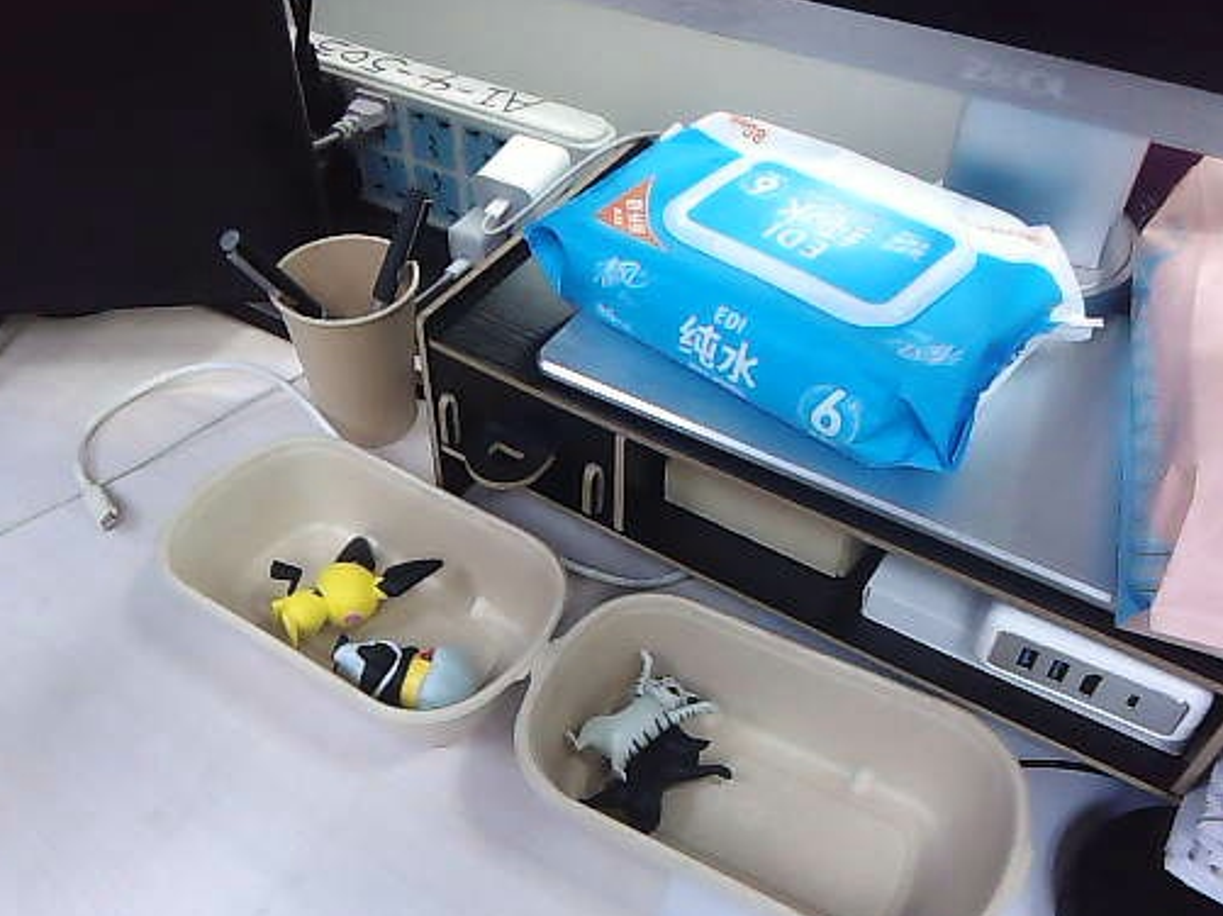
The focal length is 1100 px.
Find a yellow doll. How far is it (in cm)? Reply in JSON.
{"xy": [330, 605], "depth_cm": 50.8}
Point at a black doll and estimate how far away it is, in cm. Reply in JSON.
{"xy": [656, 792], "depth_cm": 45.3}
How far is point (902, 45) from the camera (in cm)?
36.5
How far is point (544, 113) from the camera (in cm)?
67.3
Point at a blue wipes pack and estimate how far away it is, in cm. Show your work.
Position in the image: (814, 278)
Endpoints: (616, 167), (1009, 377)
Size in the image = sqrt((1009 - 616)**2 + (377 - 167)**2) = 446 px
Physical size ~ 19.1 cm
Depth = focal length * physical size / size in the image = 1100 * 19.1 / 446 = 47.1 cm
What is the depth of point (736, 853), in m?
0.448
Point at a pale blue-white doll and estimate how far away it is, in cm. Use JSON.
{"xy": [420, 673], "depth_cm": 46.4}
